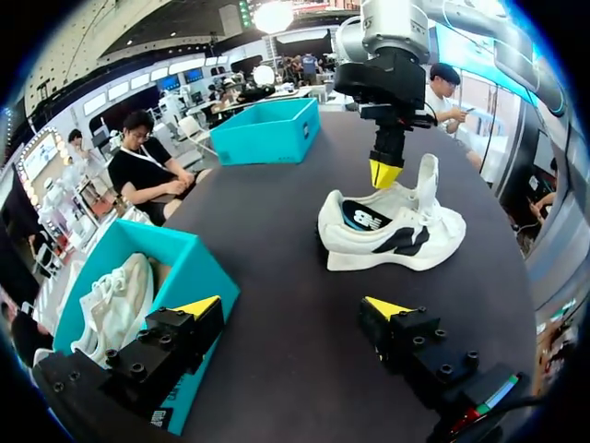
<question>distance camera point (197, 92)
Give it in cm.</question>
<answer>413.3</answer>
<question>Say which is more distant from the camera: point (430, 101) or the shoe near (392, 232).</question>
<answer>point (430, 101)</answer>
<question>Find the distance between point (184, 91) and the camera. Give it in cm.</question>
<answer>426.8</answer>
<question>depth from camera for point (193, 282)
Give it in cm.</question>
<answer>20.5</answer>
